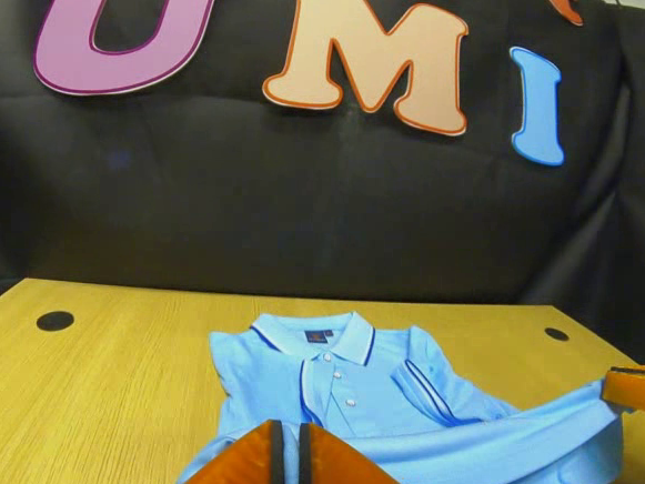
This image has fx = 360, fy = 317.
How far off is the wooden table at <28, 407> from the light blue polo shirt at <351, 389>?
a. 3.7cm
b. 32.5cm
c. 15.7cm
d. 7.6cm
b. 32.5cm
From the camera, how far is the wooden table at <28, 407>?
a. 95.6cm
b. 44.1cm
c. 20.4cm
c. 20.4cm
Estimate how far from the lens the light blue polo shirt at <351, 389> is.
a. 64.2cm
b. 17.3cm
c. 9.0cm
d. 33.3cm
d. 33.3cm
